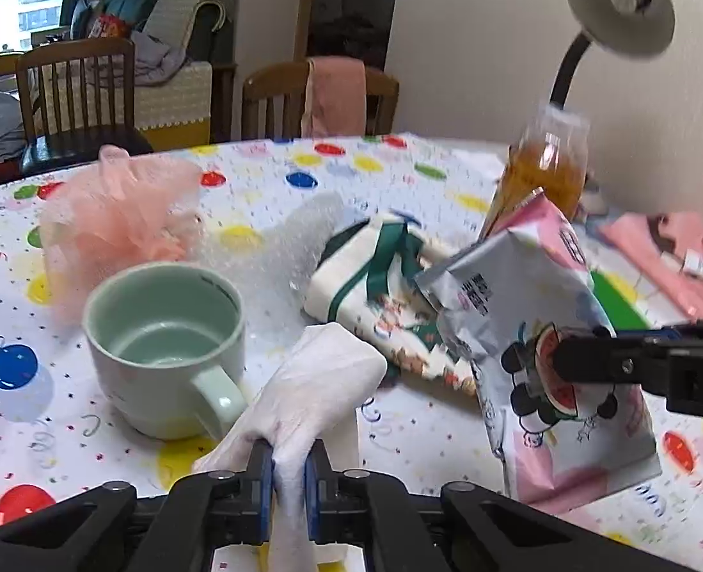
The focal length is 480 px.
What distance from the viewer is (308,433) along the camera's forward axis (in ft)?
0.42

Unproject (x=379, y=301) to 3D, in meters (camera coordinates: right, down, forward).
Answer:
(0.020, 0.011, 0.344)

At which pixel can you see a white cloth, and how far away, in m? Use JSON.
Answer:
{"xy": [315, 384], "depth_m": 0.147}

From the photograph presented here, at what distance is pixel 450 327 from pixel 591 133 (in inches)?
30.70

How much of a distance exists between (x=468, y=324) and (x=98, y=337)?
18.9 cm

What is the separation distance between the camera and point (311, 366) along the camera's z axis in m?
0.16

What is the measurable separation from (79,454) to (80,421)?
0.03 meters

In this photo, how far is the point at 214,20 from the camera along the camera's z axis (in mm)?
1758

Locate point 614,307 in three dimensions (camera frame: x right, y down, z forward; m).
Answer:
(0.254, 0.014, 0.412)

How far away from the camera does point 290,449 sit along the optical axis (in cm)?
12.1

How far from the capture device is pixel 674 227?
63.4cm

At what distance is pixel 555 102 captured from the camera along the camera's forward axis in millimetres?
681

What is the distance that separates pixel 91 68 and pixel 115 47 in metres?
0.14

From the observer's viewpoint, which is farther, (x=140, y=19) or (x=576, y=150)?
(x=140, y=19)

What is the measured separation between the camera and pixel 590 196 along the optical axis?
67.2cm

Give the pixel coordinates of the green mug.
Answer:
[164, 352]

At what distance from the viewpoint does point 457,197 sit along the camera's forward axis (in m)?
0.60

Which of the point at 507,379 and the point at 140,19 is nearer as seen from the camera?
the point at 507,379

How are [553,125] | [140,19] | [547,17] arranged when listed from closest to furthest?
[553,125]
[547,17]
[140,19]
